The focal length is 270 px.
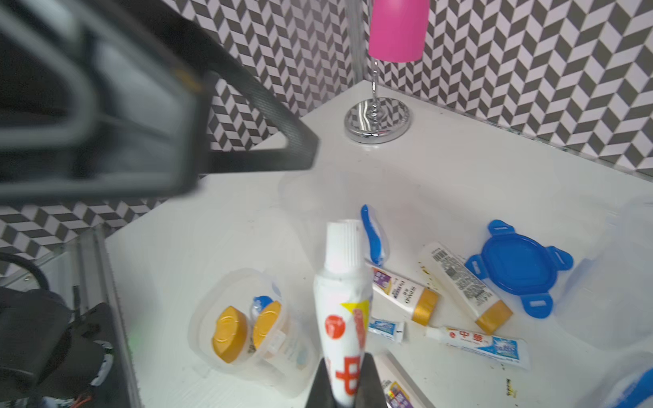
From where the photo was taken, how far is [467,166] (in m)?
0.479

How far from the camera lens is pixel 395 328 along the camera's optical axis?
0.313 m

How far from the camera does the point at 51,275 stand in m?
0.465

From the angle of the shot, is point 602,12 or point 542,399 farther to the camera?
point 602,12

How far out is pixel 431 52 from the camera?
576 millimetres

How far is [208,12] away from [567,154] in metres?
0.680

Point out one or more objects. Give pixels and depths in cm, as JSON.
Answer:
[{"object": "toothpaste tube", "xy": [342, 300], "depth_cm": 7.0}]

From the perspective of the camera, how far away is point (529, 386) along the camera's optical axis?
0.258 m

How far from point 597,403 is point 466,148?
1.272 ft

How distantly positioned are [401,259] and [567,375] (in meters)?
0.201

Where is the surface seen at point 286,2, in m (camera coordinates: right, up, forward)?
(-0.084, 0.399, 0.593)

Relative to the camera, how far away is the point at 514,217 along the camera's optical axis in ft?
1.287

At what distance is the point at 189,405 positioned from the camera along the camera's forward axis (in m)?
0.296

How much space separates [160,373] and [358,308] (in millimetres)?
376

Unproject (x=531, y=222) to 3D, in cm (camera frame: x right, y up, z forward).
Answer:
(29.6, -2.5, 38.2)

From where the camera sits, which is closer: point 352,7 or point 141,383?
point 141,383

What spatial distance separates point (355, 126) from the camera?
0.584m

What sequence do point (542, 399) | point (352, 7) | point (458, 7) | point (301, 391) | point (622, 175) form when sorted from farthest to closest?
point (352, 7), point (458, 7), point (622, 175), point (542, 399), point (301, 391)
